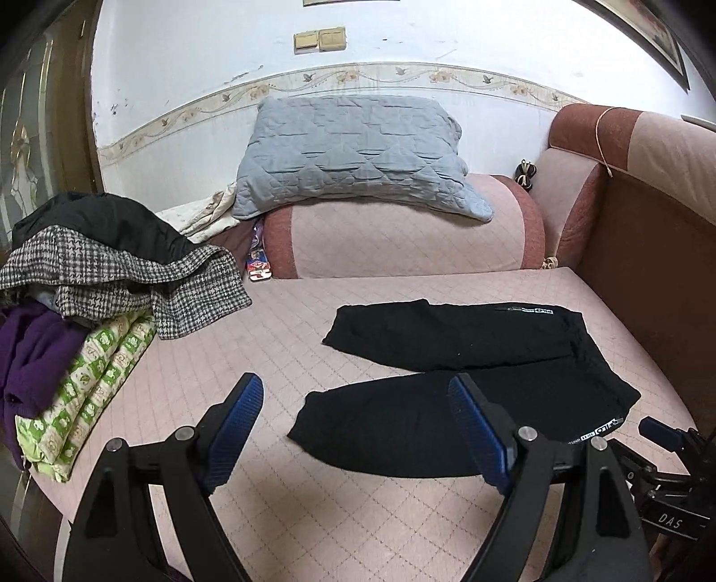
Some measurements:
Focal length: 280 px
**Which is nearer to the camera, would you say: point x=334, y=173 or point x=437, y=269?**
point x=334, y=173

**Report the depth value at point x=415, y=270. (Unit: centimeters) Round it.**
about 69 centimeters

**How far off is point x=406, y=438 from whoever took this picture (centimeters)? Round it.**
about 32 centimeters

